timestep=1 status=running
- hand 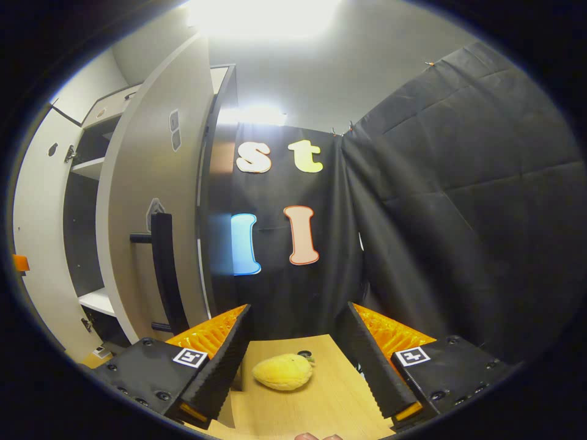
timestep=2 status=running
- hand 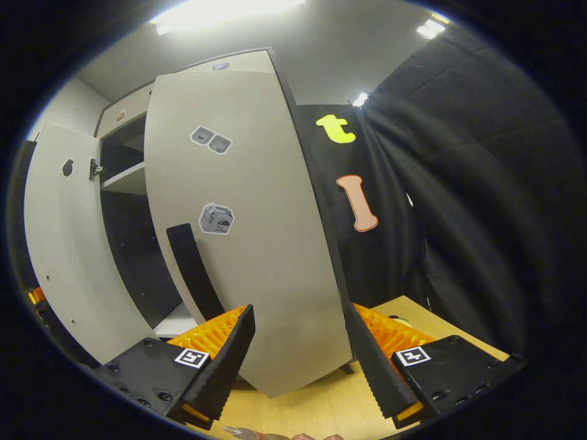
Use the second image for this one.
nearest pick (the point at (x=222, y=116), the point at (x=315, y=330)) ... point at (x=222, y=116)
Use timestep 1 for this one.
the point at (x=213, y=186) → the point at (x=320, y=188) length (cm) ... 74
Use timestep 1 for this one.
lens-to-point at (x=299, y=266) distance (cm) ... 88
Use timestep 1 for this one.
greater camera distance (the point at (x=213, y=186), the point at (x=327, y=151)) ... point at (x=327, y=151)
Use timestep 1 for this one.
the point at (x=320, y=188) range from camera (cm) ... 104
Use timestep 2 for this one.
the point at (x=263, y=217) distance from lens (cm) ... 31
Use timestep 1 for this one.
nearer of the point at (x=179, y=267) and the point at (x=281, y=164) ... point at (x=179, y=267)
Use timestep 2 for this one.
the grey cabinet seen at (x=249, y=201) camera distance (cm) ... 30
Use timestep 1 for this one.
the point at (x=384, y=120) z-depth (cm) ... 79
